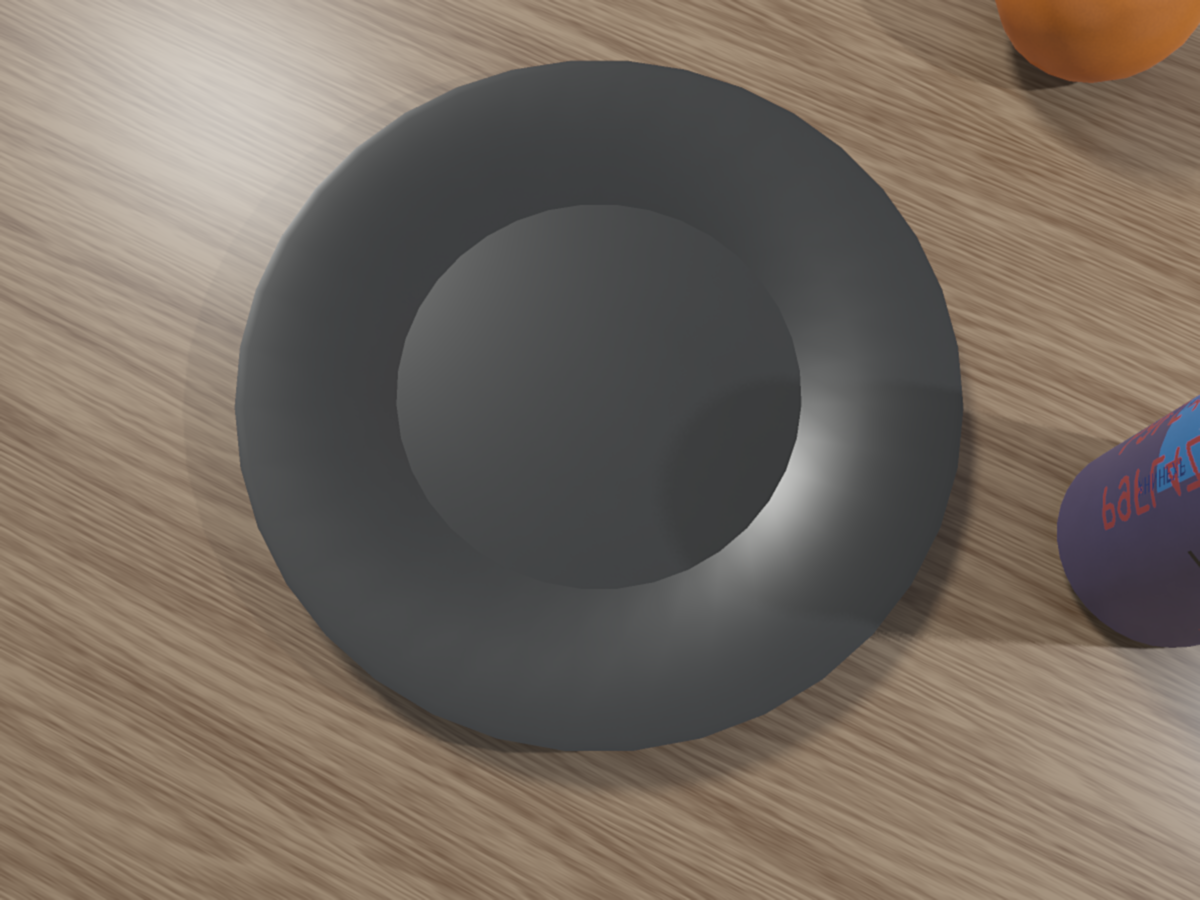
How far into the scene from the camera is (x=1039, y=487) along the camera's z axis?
368mm

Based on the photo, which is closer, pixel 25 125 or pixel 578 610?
pixel 578 610

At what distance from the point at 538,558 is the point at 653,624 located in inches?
1.64

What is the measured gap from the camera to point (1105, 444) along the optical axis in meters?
0.37

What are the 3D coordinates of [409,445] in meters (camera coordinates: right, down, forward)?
(-0.061, -0.001, 0.367)

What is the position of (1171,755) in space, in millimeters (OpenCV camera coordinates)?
(173, 92, 346)

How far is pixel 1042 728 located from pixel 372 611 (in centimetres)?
20.7

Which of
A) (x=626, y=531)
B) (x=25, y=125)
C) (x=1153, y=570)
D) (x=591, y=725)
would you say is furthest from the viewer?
(x=25, y=125)

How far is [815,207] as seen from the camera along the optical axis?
0.38 meters

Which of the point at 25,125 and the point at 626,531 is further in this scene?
the point at 25,125

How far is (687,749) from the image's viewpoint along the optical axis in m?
0.35

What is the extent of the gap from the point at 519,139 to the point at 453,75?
0.139 ft

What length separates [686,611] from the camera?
1.145 feet

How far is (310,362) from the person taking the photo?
36.7cm

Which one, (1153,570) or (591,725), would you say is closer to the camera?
(1153,570)

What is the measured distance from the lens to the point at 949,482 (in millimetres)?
353

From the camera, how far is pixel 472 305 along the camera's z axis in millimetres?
380

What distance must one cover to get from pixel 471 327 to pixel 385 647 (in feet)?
0.36

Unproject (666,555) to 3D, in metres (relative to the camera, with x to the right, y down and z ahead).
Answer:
(0.021, 0.033, 0.358)

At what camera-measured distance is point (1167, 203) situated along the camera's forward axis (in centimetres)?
39.5

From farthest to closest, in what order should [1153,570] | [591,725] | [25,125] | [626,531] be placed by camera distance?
[25,125], [626,531], [591,725], [1153,570]

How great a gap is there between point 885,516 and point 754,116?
0.469 ft

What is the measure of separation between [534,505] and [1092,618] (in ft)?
0.58
